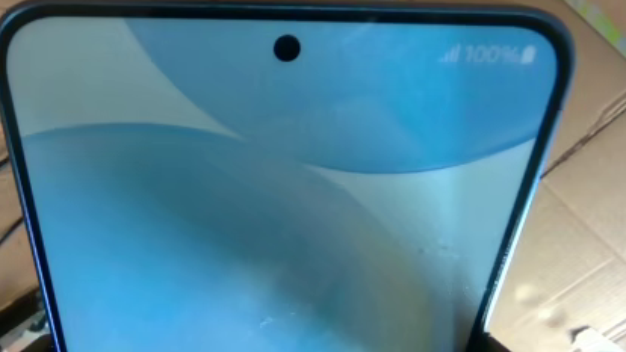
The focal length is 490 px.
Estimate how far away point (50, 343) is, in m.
0.09
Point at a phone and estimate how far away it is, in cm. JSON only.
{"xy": [278, 250], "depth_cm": 7.6}
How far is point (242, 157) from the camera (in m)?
0.07
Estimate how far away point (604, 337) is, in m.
0.88
